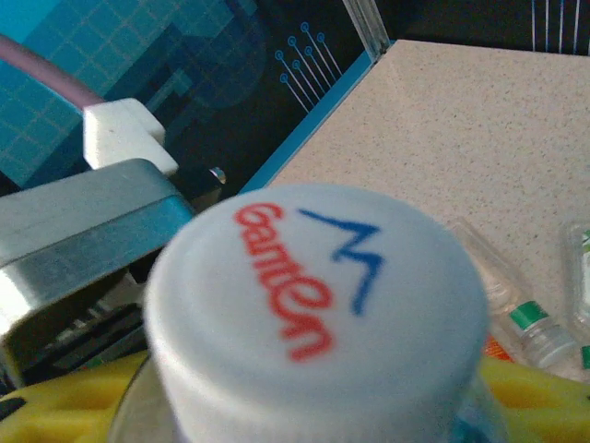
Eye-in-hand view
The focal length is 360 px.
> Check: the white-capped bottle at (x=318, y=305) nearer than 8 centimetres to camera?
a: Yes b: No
a
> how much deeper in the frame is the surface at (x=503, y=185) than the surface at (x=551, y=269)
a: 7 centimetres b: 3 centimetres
a
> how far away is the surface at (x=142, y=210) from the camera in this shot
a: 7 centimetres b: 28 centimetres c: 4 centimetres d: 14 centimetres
a
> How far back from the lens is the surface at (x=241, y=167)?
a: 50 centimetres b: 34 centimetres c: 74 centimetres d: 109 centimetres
c
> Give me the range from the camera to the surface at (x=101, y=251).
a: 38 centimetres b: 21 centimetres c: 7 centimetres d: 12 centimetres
c
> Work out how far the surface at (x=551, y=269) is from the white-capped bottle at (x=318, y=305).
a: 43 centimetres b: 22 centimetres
a
